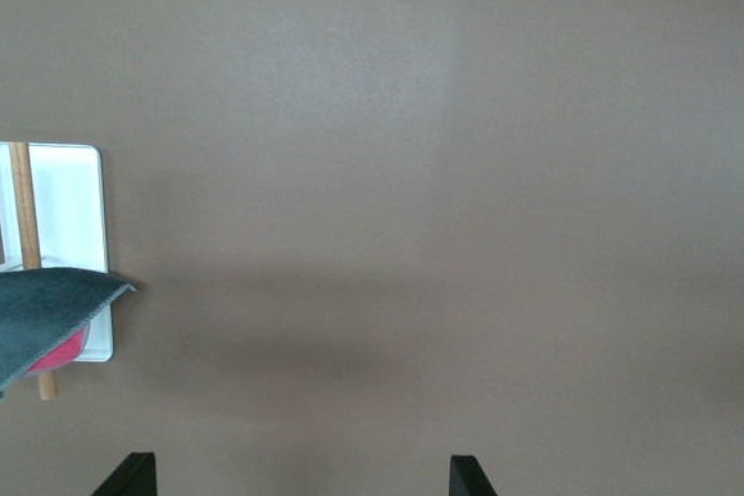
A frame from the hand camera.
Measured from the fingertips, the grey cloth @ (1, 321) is 0.379 meters away.
